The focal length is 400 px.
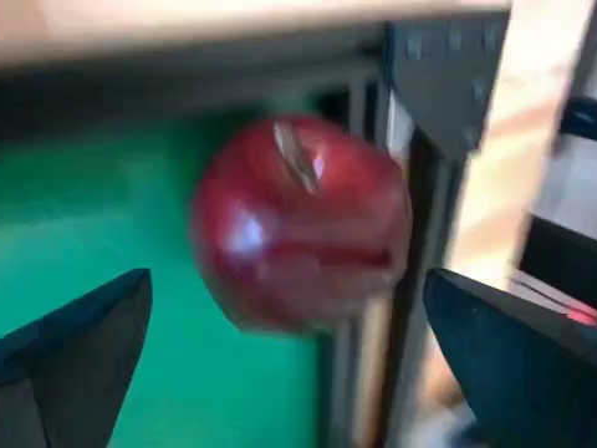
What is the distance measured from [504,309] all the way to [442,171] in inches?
5.30

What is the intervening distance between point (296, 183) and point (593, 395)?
3.13 inches

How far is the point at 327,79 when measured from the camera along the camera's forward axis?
0.14 metres

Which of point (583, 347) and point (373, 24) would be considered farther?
point (373, 24)

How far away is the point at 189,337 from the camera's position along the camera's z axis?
0.17 meters

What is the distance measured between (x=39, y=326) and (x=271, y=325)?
0.07 meters

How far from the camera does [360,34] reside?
0.487ft

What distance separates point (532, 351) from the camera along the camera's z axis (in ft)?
0.25

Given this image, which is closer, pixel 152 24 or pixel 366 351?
pixel 152 24

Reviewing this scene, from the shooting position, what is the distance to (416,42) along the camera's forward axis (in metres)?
0.16

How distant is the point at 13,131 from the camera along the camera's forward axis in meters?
0.10

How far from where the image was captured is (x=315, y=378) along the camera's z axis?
0.772ft

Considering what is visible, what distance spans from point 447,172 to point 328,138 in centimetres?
10.6

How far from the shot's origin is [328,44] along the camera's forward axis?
0.470 ft

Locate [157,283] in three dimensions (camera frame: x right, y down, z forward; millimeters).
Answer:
(-56, 23, 155)

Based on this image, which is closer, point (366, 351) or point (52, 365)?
point (52, 365)

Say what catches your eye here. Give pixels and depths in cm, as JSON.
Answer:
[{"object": "red apple", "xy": [299, 224], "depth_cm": 11.5}]

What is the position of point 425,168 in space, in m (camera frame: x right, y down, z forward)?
(0.062, -0.027, 0.204)
